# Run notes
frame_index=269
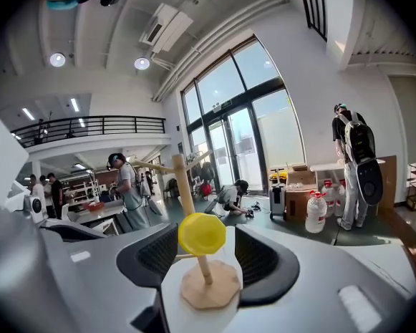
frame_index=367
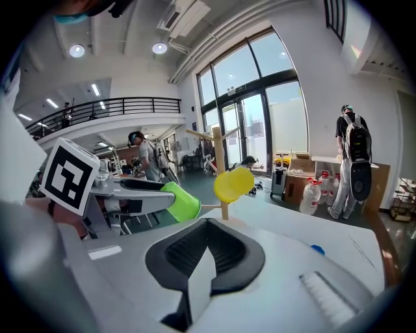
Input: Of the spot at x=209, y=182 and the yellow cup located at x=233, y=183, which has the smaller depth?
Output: the yellow cup located at x=233, y=183
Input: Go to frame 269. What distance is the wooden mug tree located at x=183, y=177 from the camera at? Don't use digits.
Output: twenty centimetres
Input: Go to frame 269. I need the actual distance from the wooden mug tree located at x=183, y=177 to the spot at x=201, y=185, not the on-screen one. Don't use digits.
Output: three hundred twenty-one centimetres
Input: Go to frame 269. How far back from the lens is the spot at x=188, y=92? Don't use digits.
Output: three hundred eighty-four centimetres
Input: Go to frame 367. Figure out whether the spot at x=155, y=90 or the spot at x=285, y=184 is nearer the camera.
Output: the spot at x=285, y=184
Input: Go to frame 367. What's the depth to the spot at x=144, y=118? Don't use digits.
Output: three hundred nineteen centimetres
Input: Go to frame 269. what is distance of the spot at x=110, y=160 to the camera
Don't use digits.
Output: one hundred twenty-six centimetres
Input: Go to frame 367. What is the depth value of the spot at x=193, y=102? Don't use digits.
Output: three hundred fifty-five centimetres
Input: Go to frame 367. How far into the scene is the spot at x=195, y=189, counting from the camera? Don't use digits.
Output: two hundred fifty-eight centimetres
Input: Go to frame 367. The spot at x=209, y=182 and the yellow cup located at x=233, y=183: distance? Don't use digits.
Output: two hundred seventy-eight centimetres
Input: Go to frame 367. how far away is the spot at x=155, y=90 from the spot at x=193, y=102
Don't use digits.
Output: one hundred ninety centimetres
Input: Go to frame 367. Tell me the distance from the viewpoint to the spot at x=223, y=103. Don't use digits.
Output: two hundred ninety-one centimetres
